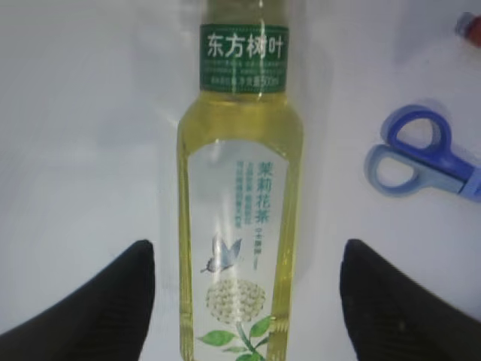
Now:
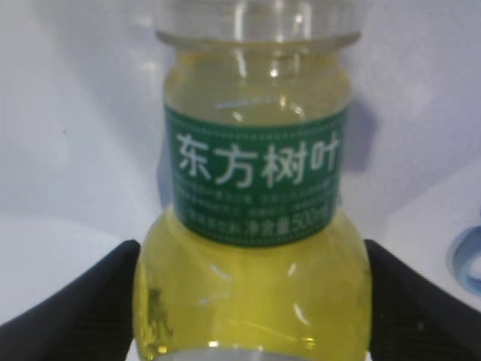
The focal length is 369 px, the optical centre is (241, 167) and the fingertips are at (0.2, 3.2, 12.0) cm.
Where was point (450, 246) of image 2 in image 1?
[367, 155]
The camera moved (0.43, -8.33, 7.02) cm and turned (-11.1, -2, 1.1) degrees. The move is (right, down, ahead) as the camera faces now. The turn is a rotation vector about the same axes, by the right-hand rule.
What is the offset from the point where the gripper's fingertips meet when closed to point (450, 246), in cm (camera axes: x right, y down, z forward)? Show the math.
Match in image 1: (367, 155)
Lens distortion: small
Without the rotation = (367, 155) rotated by (11.1, 2, -1.1) degrees = (384, 79)
Shift in y = 79 − 246 = -167 px
Pixels from centre = 79 − 167 = -88 px
Depth = (focal length × move down − pixels from centre × move ahead) / shift = (369 × (-8.33) − (-88) × 7.02) / (-167) = (-3073.77 − (-617.76)) / (-167) = -2456.01 / (-167) = 14.7 cm
Right of the camera = (x − centre x) × depth / focal length = (450 − 241) × 14.7 / 369 = 8.3 cm
Down from the camera = (y − centre y) × depth / focal length = (246 − 167) × 14.7 / 369 = 3.1 cm
Offset = (right, down, depth) − fingertips = (8.3, 3.1, 14.7) − (0.2, 3.2, 12.0) = (8.1, -0.1, 2.7) cm
Between the fingers? no
